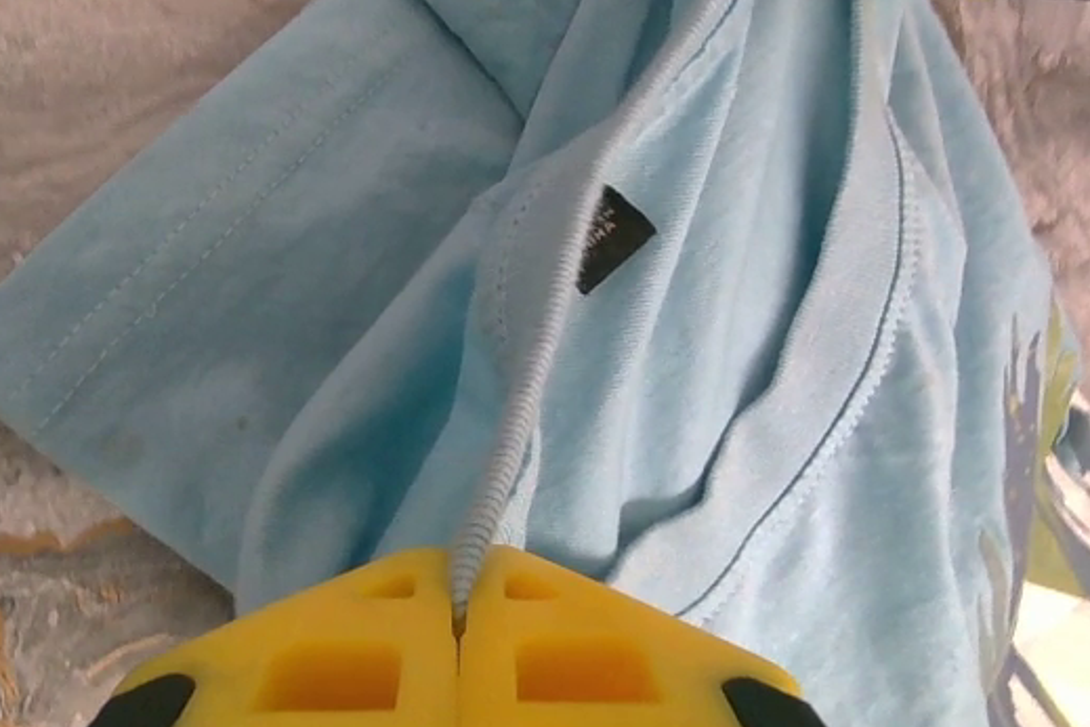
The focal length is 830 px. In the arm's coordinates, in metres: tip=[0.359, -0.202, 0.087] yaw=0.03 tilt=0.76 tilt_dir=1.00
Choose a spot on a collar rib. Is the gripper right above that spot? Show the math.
Collar rib: at (523, 412)
Going straight down, the gripper lands at: (315, 539)
Gap right in the image ≈ 0.007 m
Gap up in the image ≈ 0.020 m
Image right, in the arm's axes = (cos(yaw), sin(yaw)) = (cos(0.03), sin(0.03)) = (1.000, 0.030)
Image up, in the arm's axes = (-sin(yaw), cos(yaw)) = (-0.030, 1.000)
Move = gap right * image right + gap up * image up = 0.007 * (1.000, 0.030) + 0.020 * (-0.030, 1.000) = (0.006, 0.020) m
Goal = tip + move = (0.359, -0.202) + (0.006, 0.020) = (0.365, -0.182) m
Length of the move = sqrt(0.006^2 + 0.020^2) = 0.021 m
Lined up (within 0.02 m)? 0.021 >= 0.02, so no
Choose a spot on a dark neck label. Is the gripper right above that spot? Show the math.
Dark neck label: at (614, 234)
Going straight down, the gripper lands at: (315, 539)
Gap right in the image ≈ 0.038 m
Gap up in the image ≈ 0.049 m
Image right, in the arm's axes = (cos(yaw), sin(yaw)) = (cos(0.03), sin(0.03)) = (1.000, 0.030)
Image up, in the arm's axes = (-sin(yaw), cos(yaw)) = (-0.030, 1.000)
Move = gap right * image right + gap up * image up = 0.038 * (1.000, 0.030) + 0.049 * (-0.030, 1.000) = (0.037, 0.050) m
Goal = tip + move = (0.359, -0.202) + (0.037, 0.050) = (0.396, -0.152) m
Length of the move = sqrt(0.037^2 + 0.050^2) = 0.062 m
Lined up (within 0.02 m)? 0.062 >= 0.02, so no
